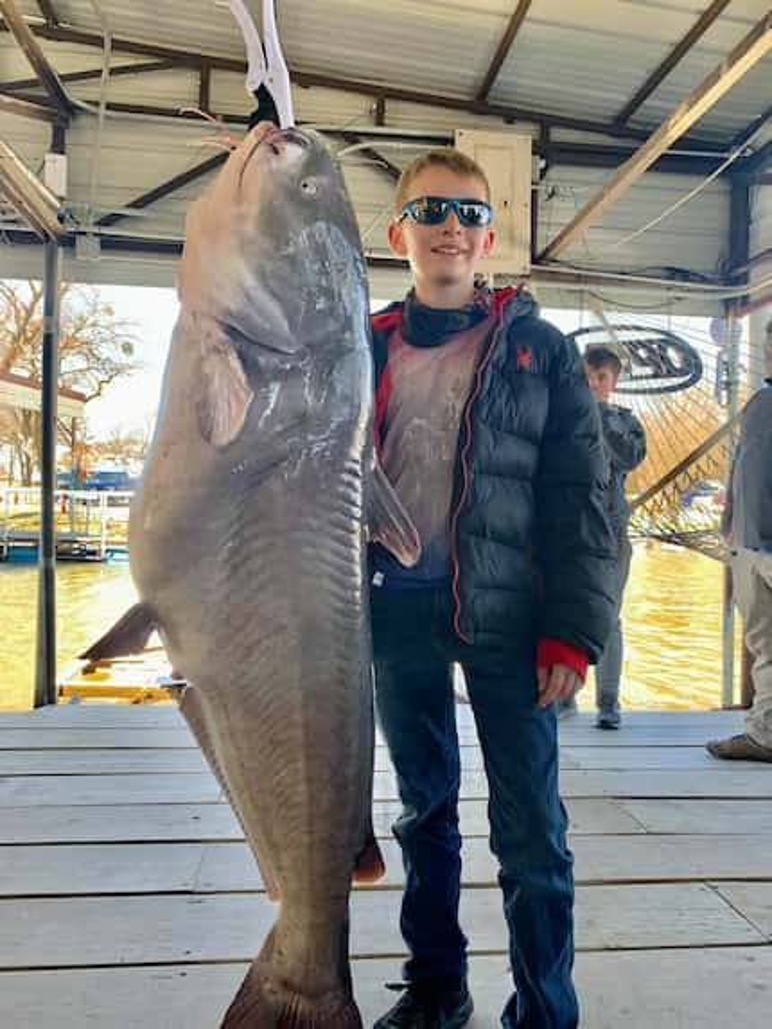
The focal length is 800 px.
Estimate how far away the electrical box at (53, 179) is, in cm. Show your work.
Edges: (58, 152), (58, 200)
Physical size ≈ 25.3 cm
Size in the image = 200 − 152 = 48 px
Distance from the camera = focal length × physical size / size in the image = 800 × 25.3 / 48 = 421.7 cm
